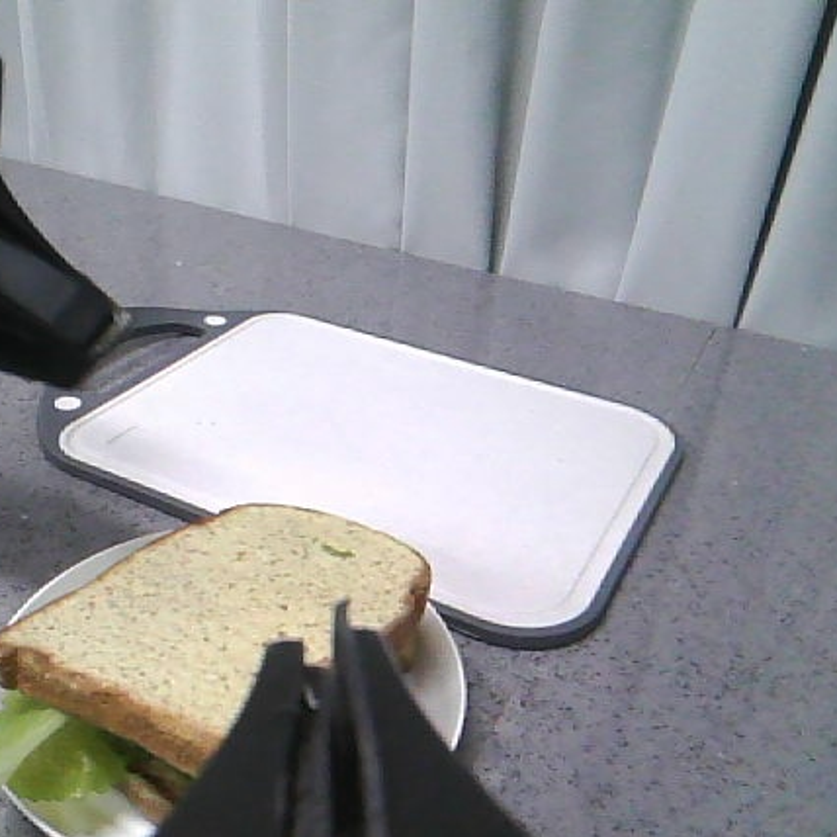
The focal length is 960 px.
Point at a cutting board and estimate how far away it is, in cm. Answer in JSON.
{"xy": [525, 484], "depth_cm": 52.1}
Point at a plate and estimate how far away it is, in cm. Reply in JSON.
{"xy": [108, 830], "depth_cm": 32.7}
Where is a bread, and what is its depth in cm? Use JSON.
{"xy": [147, 654], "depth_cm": 31.6}
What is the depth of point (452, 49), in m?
0.739
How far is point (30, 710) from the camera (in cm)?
32.3
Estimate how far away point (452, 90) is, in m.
0.753
